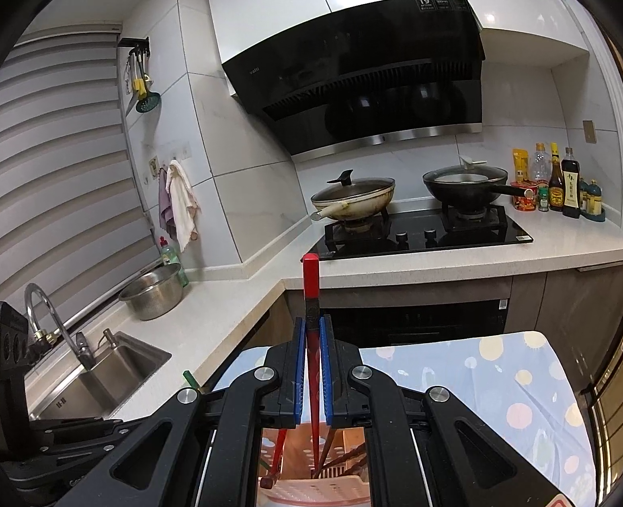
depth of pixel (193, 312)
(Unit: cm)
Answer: 68
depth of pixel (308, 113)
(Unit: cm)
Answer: 91
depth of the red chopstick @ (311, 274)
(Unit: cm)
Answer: 11
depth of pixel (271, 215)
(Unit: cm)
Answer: 99
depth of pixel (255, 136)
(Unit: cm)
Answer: 93
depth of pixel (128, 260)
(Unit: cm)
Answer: 83
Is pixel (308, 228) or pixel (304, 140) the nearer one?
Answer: pixel (304, 140)
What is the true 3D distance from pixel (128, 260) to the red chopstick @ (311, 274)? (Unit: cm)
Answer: 105
